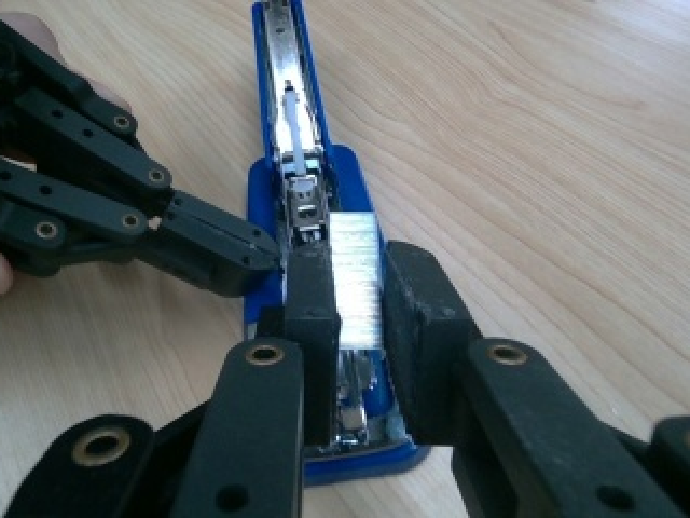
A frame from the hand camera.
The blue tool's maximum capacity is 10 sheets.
Operator: how far away is the point at (453, 247) from the camera in this shot
(Unit: cm) Reply in plain English.
Robot: The point at (453, 247) has a depth from the camera of 18.8 cm.
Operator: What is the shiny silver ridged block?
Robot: A strip of staples
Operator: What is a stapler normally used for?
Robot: Fastening sheets of paper together
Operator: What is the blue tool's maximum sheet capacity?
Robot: The blue tool's maximum capacity is 10 sheets.
Operator: Is the gap between the camera and the stapler at (296, 119) smaller than 40 cm? Reply YES or NO.
Robot: YES
Operator: Which one is closer to the lens, the point at (617, 150) or the point at (520, 316), in this image? Reply in plain English.
Robot: Comparing the point at (617, 150) with the point at (520, 316), the nearer to the camera is the point at (520, 316).
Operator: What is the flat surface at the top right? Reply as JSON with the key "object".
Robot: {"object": "wooden tabletop"}
